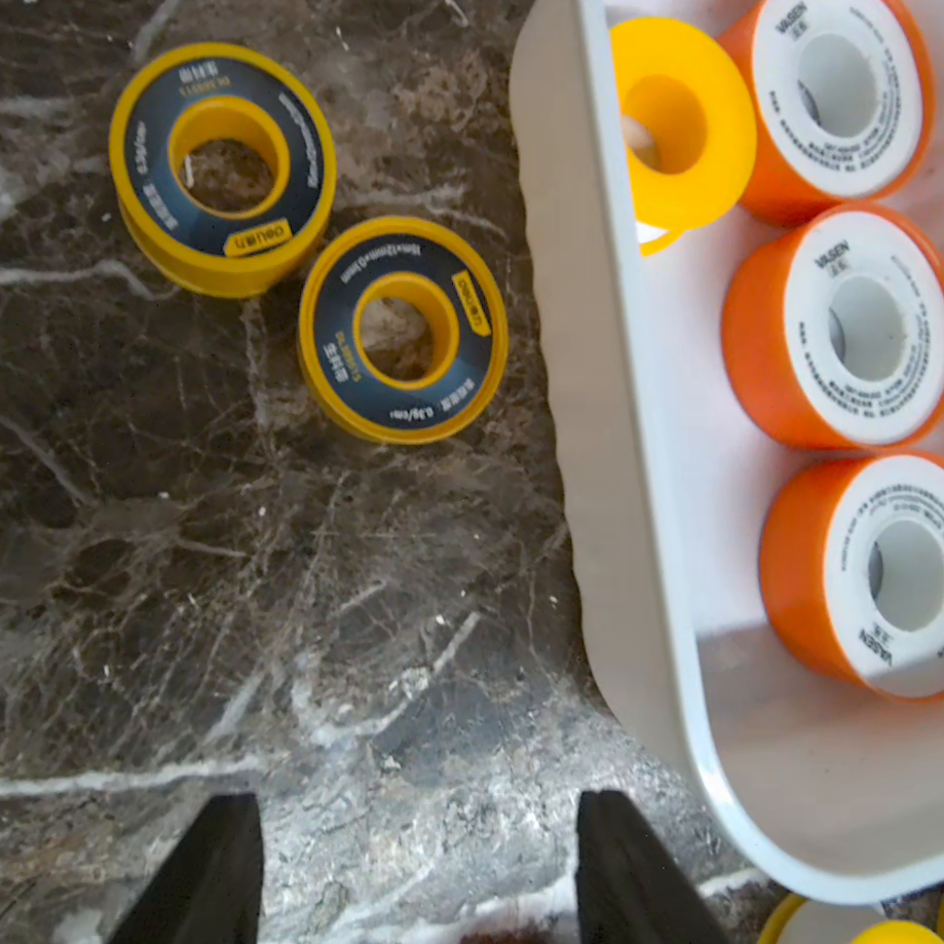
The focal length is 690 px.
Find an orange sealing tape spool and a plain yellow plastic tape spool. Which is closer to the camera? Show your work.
Orange sealing tape spool: at (829, 51), depth ~ 21.8 cm
Plain yellow plastic tape spool: at (679, 85), depth ~ 19.7 cm
Compare the depths: 19.7 < 21.8
Closer to the camera: plain yellow plastic tape spool
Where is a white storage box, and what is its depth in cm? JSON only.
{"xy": [870, 796], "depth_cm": 18.0}
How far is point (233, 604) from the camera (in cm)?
18.1
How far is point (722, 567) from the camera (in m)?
0.219
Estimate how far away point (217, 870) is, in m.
0.078
